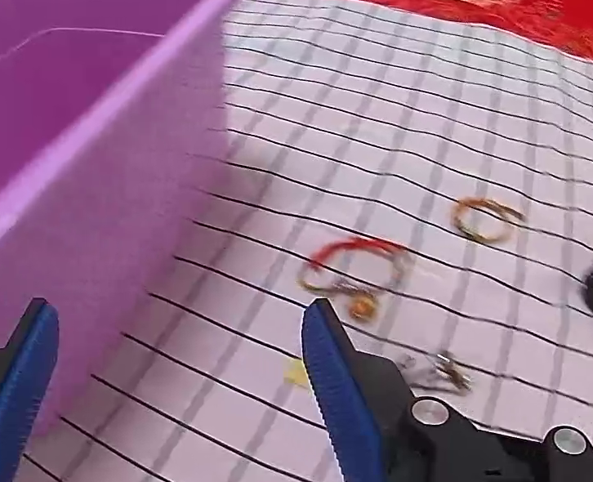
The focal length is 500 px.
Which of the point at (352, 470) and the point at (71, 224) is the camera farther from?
point at (71, 224)

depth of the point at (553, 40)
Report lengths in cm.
64

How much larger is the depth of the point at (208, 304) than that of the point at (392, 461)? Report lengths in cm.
29

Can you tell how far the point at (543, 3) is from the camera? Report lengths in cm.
73

